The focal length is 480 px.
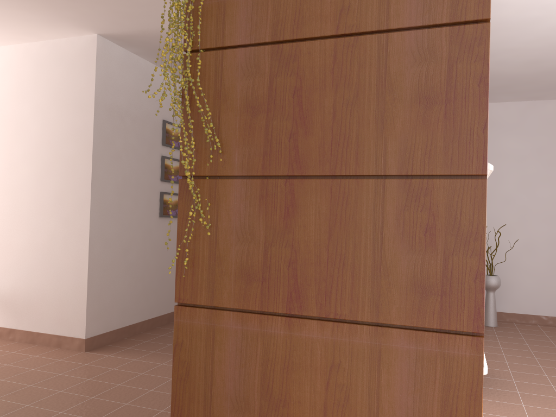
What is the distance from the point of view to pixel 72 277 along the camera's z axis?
12.5ft

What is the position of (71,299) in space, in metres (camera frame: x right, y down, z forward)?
(-1.64, 0.72, 3.81)

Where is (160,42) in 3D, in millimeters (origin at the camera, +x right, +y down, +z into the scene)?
(-394, -557, 1613)

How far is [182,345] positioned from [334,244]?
583mm

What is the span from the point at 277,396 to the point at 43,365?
2639 millimetres

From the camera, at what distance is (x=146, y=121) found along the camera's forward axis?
14.6 feet

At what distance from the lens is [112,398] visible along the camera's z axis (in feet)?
9.25

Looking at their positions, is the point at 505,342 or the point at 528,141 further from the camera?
the point at 528,141

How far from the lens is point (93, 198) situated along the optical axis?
3.81m

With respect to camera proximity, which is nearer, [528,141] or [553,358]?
[553,358]

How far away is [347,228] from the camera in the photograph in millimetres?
1337

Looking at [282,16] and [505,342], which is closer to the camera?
[282,16]

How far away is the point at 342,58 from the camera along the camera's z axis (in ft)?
4.45

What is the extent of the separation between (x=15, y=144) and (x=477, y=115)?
3.94 meters

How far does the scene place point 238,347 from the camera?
144cm

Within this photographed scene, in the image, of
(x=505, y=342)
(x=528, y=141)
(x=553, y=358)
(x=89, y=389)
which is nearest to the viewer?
(x=89, y=389)

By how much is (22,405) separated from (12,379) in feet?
1.63

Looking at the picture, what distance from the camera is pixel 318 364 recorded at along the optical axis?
1.35 m

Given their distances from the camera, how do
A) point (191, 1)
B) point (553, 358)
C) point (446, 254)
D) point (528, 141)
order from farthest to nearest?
point (528, 141) > point (553, 358) > point (191, 1) > point (446, 254)

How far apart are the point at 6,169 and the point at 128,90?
1227mm

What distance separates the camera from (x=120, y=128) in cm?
410

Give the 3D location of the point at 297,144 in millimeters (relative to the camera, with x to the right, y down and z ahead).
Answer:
(56, -185, 1394)

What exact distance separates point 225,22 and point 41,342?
340 cm
